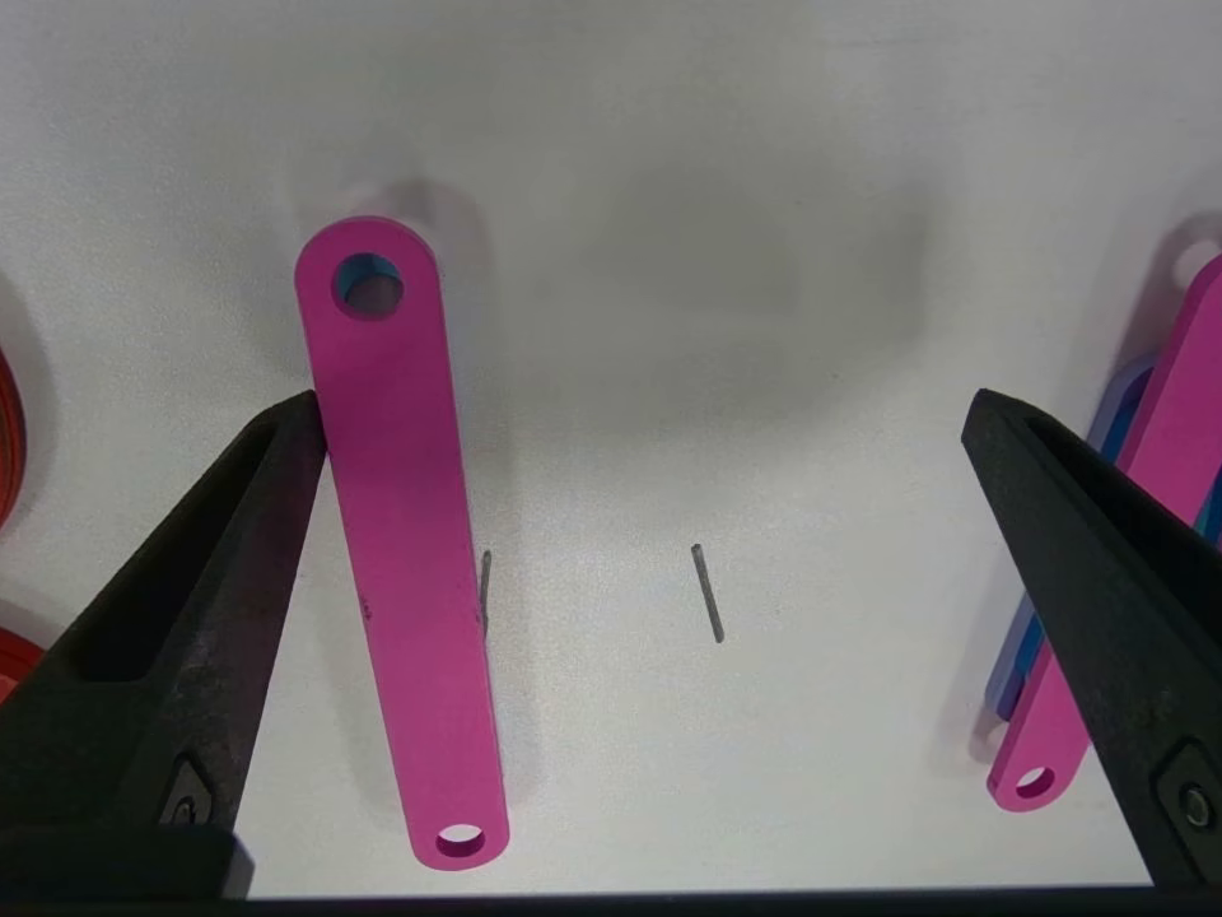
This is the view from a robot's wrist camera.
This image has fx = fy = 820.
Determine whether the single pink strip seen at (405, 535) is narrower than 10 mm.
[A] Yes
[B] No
B
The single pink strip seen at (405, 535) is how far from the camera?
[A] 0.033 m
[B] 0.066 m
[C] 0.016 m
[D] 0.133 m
D
